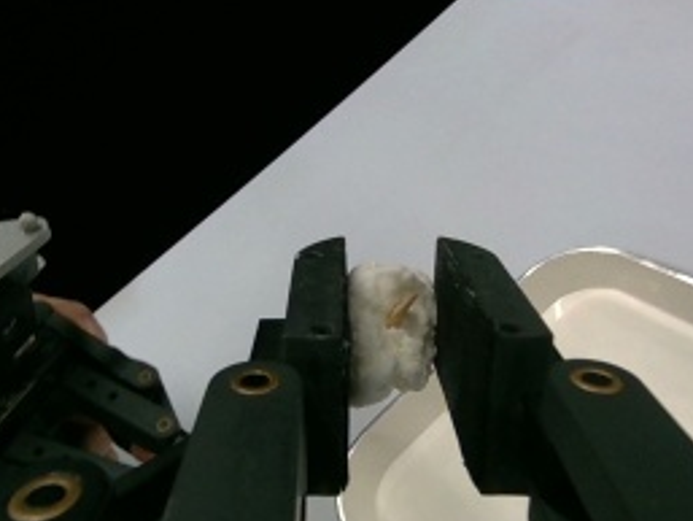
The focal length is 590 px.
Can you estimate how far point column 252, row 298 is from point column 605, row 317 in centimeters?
23.4

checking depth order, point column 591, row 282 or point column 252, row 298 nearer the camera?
point column 591, row 282

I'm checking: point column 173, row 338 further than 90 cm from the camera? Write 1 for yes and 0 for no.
0

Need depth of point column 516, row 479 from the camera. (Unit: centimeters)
8.1

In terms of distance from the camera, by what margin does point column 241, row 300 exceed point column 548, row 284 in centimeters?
15.8

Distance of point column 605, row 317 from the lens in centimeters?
23.2

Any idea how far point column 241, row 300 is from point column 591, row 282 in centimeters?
23.9

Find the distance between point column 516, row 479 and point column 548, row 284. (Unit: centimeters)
17.7

